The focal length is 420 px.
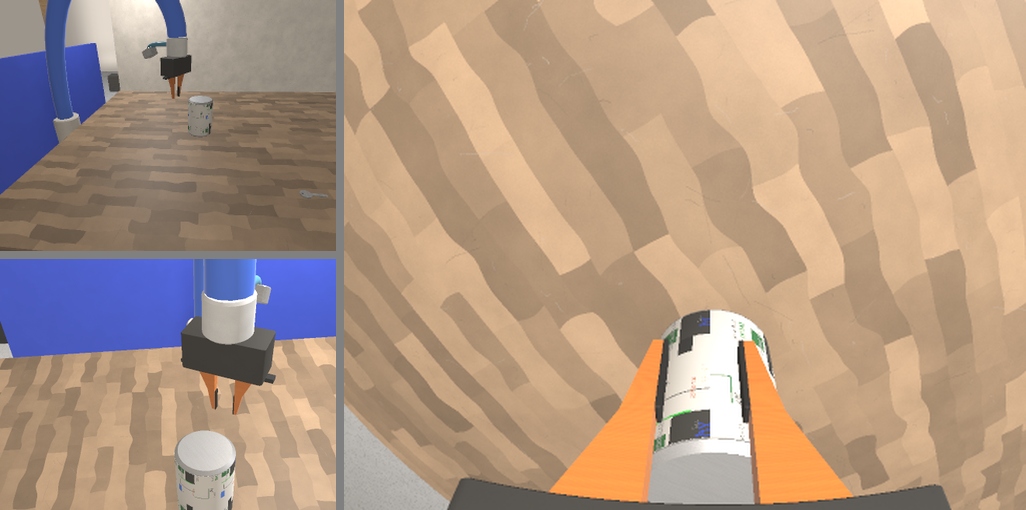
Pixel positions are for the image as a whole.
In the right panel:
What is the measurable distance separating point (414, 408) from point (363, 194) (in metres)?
0.216

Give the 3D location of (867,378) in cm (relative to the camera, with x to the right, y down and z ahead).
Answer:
(13.4, 9.0, 27.9)

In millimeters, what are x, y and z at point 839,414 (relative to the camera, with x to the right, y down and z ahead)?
(120, 125, 296)

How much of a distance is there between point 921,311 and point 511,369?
0.301 metres

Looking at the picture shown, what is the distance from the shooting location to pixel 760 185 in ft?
0.735

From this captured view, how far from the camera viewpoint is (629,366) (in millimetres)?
283

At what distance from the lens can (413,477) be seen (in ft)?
5.197

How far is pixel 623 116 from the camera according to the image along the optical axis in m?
0.212

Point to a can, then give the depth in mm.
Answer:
(705,413), 177 mm

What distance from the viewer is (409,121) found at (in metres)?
0.214

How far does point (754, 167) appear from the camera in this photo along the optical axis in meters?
0.220

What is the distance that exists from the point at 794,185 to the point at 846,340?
0.116 meters

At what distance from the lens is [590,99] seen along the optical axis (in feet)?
0.684

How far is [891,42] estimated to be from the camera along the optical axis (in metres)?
0.184
